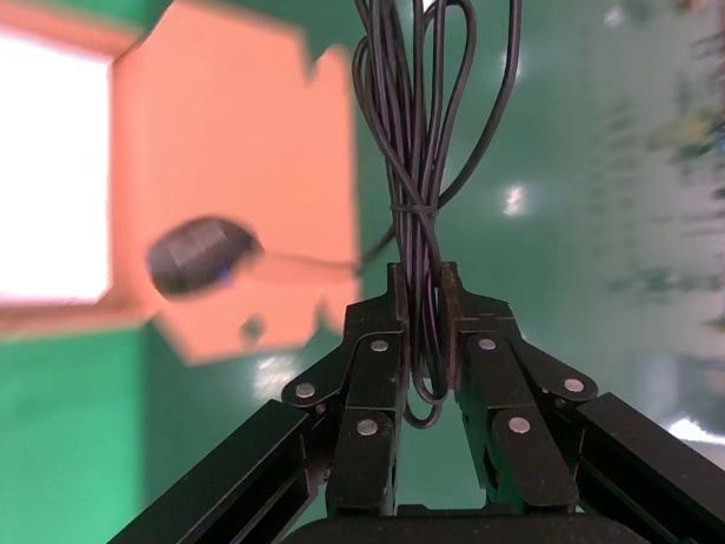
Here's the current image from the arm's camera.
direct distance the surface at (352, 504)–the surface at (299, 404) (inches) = 1.1
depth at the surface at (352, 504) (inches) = 2.9
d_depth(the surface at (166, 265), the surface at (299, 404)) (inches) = 14.1
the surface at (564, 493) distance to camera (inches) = 2.9
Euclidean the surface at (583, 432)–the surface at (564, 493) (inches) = 0.9
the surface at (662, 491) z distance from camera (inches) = 3.1
